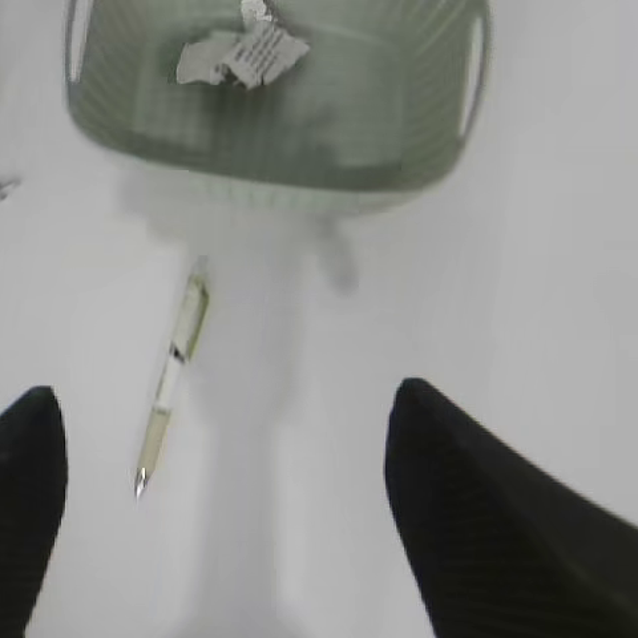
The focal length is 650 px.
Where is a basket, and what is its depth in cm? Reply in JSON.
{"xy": [366, 125], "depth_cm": 40.9}
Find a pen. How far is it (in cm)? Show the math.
Pixel: (194, 306)
Opposite edges: (139, 498), (203, 274)
Apparent size = sqrt((203 - 139)^2 + (498 - 274)^2) = 233 px
Physical size: about 14.1 cm
Depth = focal length * physical size / apparent size = 650 * 14.1 / 233 = 39.3 cm
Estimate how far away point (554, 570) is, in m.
0.066
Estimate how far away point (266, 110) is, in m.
0.412
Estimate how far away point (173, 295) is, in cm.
40.6
